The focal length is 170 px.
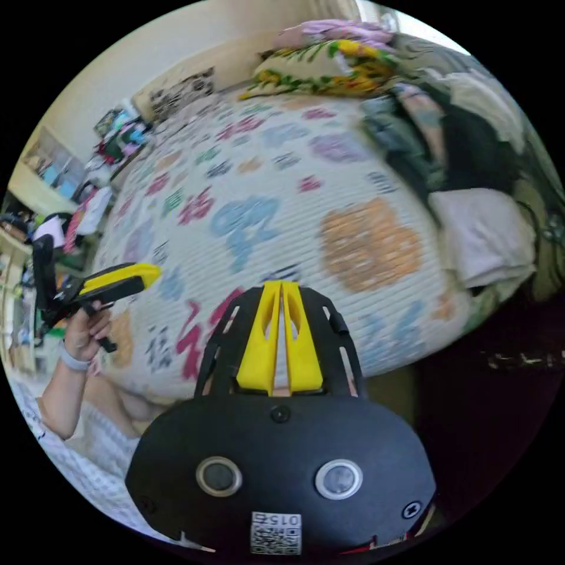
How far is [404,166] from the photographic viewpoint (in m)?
0.26

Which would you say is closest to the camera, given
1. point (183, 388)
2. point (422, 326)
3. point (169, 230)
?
point (422, 326)

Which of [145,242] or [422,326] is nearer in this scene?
[422,326]

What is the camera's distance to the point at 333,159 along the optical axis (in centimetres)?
31.6

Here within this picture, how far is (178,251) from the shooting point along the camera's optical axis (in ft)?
1.08

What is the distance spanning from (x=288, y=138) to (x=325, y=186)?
0.25 meters

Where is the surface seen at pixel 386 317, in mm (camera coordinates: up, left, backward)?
(-48, -155, -221)

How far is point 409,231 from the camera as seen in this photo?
0.24 meters

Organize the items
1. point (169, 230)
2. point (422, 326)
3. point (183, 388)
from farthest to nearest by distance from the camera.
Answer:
point (169, 230) → point (183, 388) → point (422, 326)

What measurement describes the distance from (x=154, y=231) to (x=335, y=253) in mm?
485

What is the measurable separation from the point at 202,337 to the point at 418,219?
0.47 m

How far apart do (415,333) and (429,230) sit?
20.0cm

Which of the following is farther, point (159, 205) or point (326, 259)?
point (159, 205)

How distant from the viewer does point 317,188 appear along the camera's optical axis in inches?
11.74

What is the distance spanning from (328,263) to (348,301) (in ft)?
0.22

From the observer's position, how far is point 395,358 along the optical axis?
218 mm

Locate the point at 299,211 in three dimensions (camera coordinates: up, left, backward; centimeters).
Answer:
(13.9, -2.8, -29.2)

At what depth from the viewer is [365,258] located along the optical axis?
0.25 m

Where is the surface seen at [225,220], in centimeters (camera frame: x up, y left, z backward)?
(13.6, 12.5, -32.0)

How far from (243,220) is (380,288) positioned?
0.911ft

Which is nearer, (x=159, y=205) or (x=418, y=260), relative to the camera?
(x=418, y=260)

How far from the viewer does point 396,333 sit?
214 mm

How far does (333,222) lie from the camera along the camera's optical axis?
0.27 m
